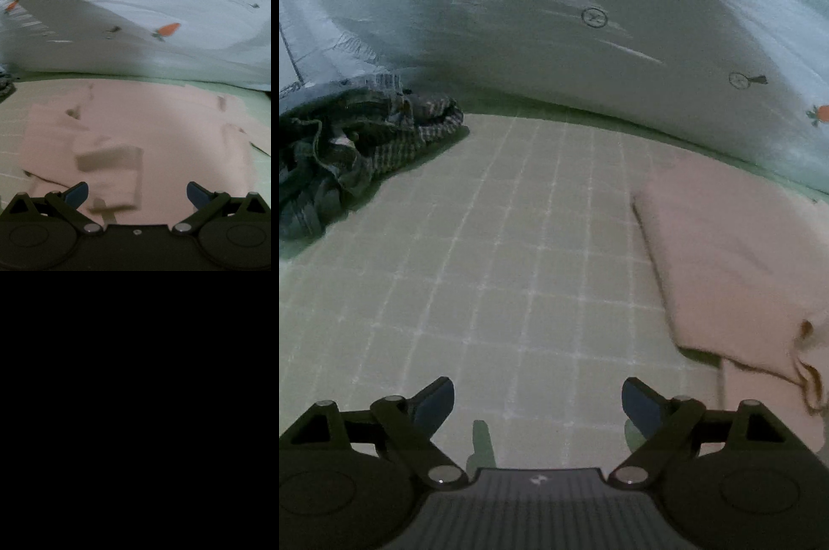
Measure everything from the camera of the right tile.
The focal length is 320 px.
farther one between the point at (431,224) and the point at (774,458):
The point at (431,224).
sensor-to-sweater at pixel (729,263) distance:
10.8 inches.
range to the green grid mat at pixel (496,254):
10.4 inches.
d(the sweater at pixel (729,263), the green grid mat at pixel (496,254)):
8.7 inches.
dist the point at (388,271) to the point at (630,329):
8.2 inches.
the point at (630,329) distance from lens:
8.9 inches.
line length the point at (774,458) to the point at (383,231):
13.0 inches.
